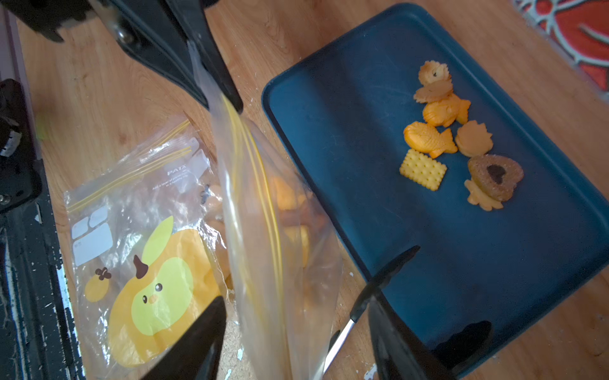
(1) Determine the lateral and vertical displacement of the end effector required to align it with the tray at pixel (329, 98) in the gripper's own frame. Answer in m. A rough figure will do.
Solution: right: 0.04 meters; up: 0.06 meters
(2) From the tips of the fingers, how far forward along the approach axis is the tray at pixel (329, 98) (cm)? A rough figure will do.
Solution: roughly 25 centimeters
